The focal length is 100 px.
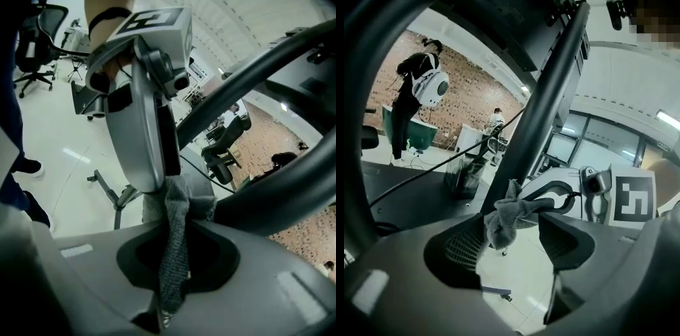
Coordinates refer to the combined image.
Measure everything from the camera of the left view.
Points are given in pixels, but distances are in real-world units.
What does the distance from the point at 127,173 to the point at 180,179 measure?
62mm

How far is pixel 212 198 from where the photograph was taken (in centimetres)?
10.5

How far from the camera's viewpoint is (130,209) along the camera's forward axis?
2.307ft

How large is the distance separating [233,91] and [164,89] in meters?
0.141

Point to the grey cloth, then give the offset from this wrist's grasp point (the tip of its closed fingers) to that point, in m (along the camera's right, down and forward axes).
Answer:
(180, 197), offset (0.005, -0.021, -0.002)

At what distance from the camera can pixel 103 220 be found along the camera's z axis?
0.547 meters

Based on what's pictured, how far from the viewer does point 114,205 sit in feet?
1.834

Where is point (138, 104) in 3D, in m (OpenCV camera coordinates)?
(-0.018, -0.036, 0.051)

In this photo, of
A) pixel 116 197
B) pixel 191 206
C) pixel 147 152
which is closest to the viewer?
pixel 147 152

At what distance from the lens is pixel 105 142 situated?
2.931ft

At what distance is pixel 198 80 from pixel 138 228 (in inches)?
232.69

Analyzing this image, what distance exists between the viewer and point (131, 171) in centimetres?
6.4

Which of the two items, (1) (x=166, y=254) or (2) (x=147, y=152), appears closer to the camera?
(2) (x=147, y=152)

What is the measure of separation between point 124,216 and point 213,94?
31.53 inches

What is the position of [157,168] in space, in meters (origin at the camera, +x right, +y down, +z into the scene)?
(-0.006, 0.000, 0.062)

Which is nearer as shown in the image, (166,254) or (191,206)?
(166,254)

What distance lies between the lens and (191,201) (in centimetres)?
10.9

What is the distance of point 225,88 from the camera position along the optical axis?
0.140 metres
